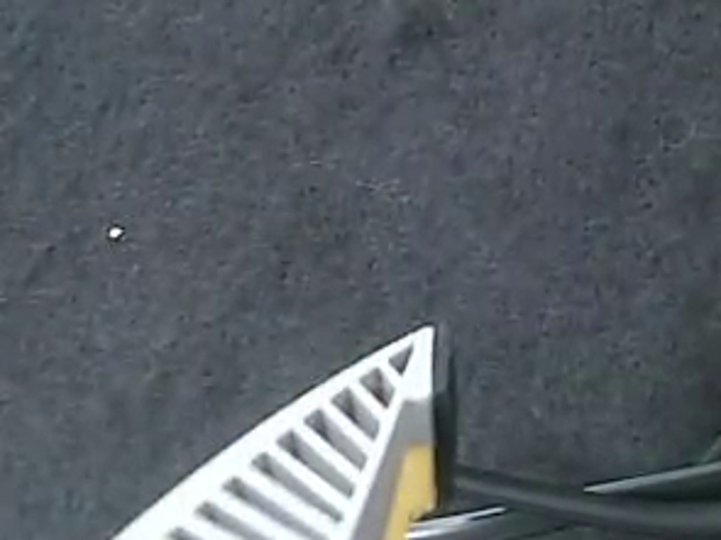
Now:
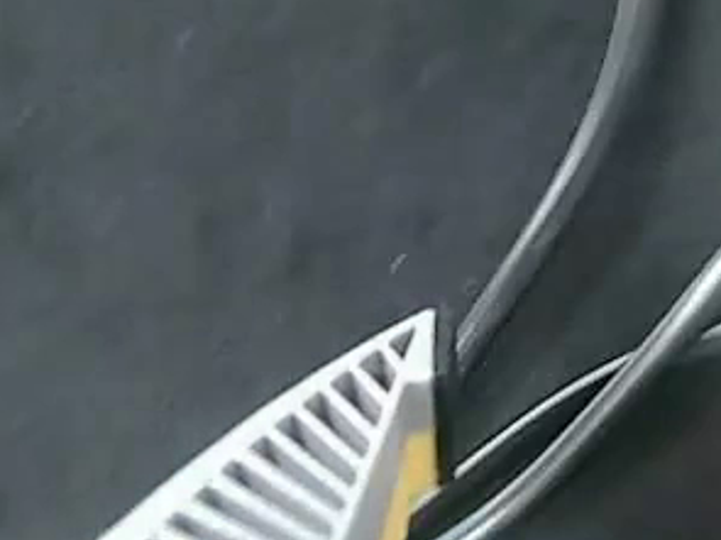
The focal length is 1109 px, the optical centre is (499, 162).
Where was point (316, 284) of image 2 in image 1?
[716, 227]
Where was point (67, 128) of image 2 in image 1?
[505, 10]
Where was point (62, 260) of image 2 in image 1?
[473, 129]
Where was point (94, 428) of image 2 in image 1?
[470, 291]
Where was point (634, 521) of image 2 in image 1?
out of view
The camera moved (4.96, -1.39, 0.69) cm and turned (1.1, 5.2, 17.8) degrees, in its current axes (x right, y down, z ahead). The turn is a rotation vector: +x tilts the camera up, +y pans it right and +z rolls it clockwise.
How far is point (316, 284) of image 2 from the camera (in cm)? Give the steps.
In image 1: (716, 227)
Lens distortion: small
Corrected for the turn = (716, 227) rotated by (-1.1, -5.2, -17.8) degrees = (627, 194)
Parallax in x = 627 − 316 = 311 px
Pixels from centre = 627 − 499 = 128 px
Depth = (focal length × move right − pixels from centre × move ahead) ÷ parallax = (1109 × 4.96 − 128 × 0.69) ÷ 311 = (5500.64 − 88.32) ÷ 311 = 5412.32 ÷ 311 = 17.4 cm
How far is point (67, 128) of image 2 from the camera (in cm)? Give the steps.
In image 1: (505, 10)
Lens distortion: small
Corrected for the turn = (505, 10) rotated by (-1.1, -5.2, -17.8) degrees = (362, 52)
Parallax in x = 362 − 67 = 295 px
Pixels from centre = 362 − 499 = -137 px
Depth = (focal length × move right − pixels from centre × move ahead) ÷ parallax = (1109 × 4.96 − (-137) × 0.69) ÷ 295 = (5500.64 − (-94.53)) ÷ 295 = 5595.17 ÷ 295 = 19.0 cm
